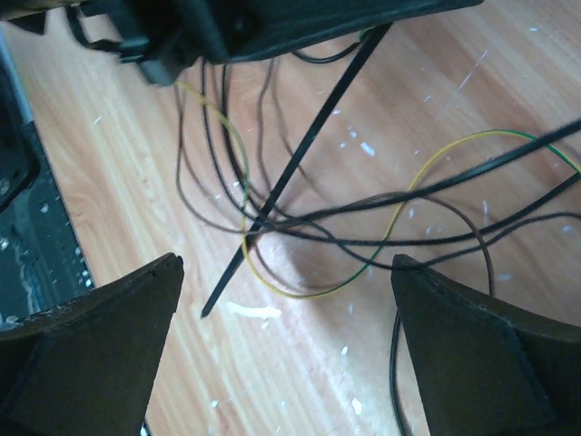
For this image, determine the depth of the point at column 312, row 367. (Unit: m) A rough figure will do. Number only.
0.18
Can you tell how far the point at column 286, row 321 is from the camera (m)? A rough figure will do. Number only.
0.19
Taking depth into account, what's the distance between the point at column 162, row 380 and the point at column 286, row 321 (m)? A rough figure will do. Number only.
0.10
Ranking the point at column 500, row 422 and the point at column 503, row 44 by distance from the camera, which comes out farther?
point at column 503, row 44
Determine whether the point at column 162, row 380 is located at a distance greater than 0.1 m from the camera. True or false?
true
From the viewpoint of this shot, is the point at column 430, row 324 under 0.074 m away? True or false?
false
What is the true 3D distance from the point at column 503, row 44 to the point at column 78, row 274 (m)? A rough figure will do. Number only.
0.31
What's the range from the camera to the point at column 78, row 274 (m)? A rough figure will do. Number only.
0.27
